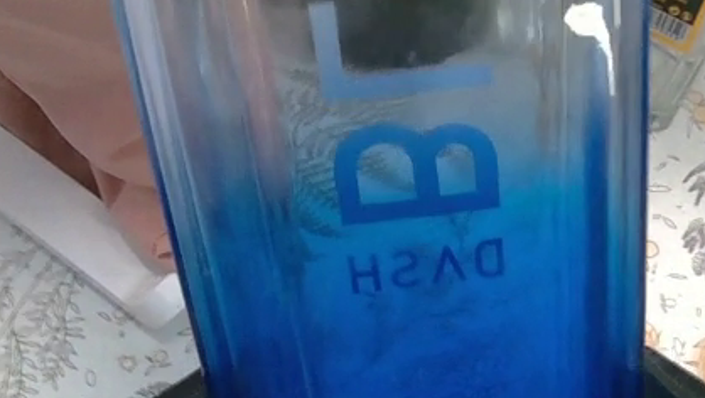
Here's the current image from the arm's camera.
Judging by depth only, is point [120, 167] nearer to the viewer than point [177, 112]? Yes or no? No.
What's the camera's distance to point [633, 280]? 10.0 centimetres.
How far is point [601, 86] from me, looking through this camera? 9.0 centimetres.
